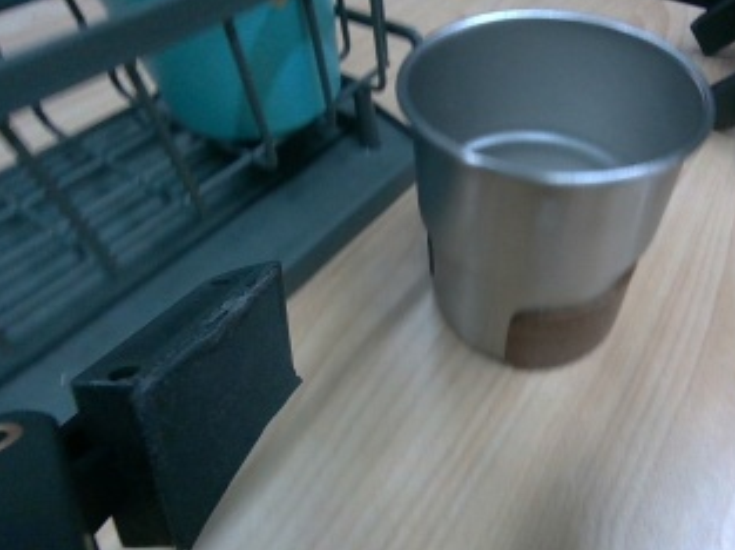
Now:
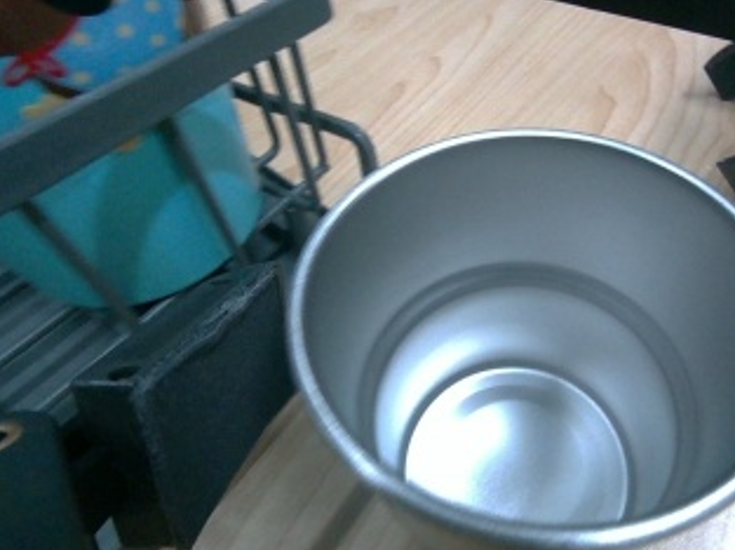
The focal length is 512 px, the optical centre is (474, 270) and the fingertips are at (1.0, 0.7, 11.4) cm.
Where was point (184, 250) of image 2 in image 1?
[296, 97]
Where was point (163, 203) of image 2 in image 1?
[289, 54]
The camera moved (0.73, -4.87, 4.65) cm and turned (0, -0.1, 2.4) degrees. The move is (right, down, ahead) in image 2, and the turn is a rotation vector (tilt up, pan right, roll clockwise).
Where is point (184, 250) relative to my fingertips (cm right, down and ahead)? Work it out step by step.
In image 1: (296, 97)
Lens distortion: small
With the camera's turn undone = (296, 97) rotated by (0, 0.1, -2.4) degrees = (290, 105)
Shift in y = 105 - 250 = -145 px
Pixels from centre = 105 - 270 = -165 px
Depth = (focal length × move down - pixels from centre × move ahead) / shift = (512 × (-4.87) - (-165) × 4.65) / (-145) = (-2493.44 - (-767.25)) / (-145) = -1726.19 / (-145) = 11.9 cm
Right of the camera = (x - centre x) × depth / focal length = (184 - 474) × 11.9 / 512 = -6.7 cm
Down from the camera = (y - centre y) × depth / focal length = (250 - 270) × 11.9 / 512 = -0.5 cm
From the fingertips = (right, down, depth) - fingertips = (-6.7, -0.5, 11.9) - (1.0, 0.7, 11.4) = (-7.7, -1.2, 0.5) cm
Between the fingers? no
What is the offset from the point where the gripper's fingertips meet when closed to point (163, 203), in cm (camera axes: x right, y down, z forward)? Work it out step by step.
In image 1: (289, 54)
Lens distortion: small
With the camera's turn undone = (289, 54) rotated by (0, 0.1, -2.4) degrees = (281, 62)
Shift in y = 62 - 203 = -141 px
Pixels from centre = 62 - 270 = -208 px
Depth = (focal length × move down - pixels from centre × move ahead) / shift = (512 × (-4.87) - (-208) × 4.65) / (-141) = (-2493.44 - (-967.2)) / (-141) = -1526.24 / (-141) = 10.8 cm
Right of the camera = (x - centre x) × depth / focal length = (163 - 474) × 10.8 / 512 = -6.6 cm
Down from the camera = (y - centre y) × depth / focal length = (203 - 270) × 10.8 / 512 = -1.4 cm
From the fingertips = (right, down, depth) - fingertips = (-6.6, -1.4, 10.8) - (1.0, 0.7, 11.4) = (-7.6, -2.1, -0.6) cm
Between the fingers? no
